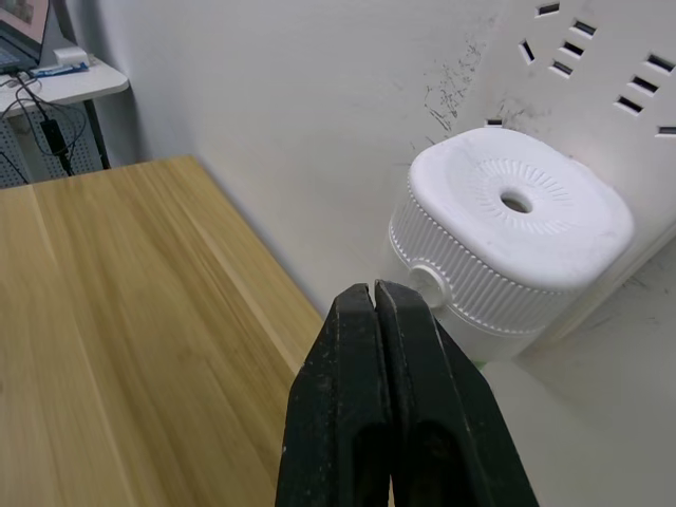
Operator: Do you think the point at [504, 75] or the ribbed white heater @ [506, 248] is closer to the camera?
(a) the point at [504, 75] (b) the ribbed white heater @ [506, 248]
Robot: b
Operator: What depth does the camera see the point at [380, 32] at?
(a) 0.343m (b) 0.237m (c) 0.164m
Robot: b
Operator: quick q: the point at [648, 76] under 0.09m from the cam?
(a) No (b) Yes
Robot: a
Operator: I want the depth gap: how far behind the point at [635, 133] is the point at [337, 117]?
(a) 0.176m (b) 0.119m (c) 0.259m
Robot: a
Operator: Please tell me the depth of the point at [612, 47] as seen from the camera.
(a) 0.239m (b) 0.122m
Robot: b
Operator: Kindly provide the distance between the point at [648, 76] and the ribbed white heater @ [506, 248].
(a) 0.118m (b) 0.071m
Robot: b
